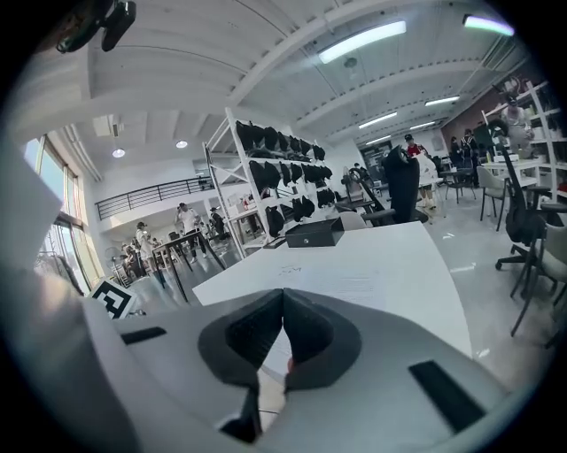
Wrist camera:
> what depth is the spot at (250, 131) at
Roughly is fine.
Somewhere near 1.0 meters.
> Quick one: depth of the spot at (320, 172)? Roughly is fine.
Around 2.0 meters.
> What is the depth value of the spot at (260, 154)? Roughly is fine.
Looks like 1.4 meters.
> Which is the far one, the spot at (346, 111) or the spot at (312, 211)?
The farther one is the spot at (346, 111).
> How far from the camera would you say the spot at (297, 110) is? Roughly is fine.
Maybe 2.4 meters.
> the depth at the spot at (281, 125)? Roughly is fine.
The spot at (281, 125) sits about 2.5 meters away.
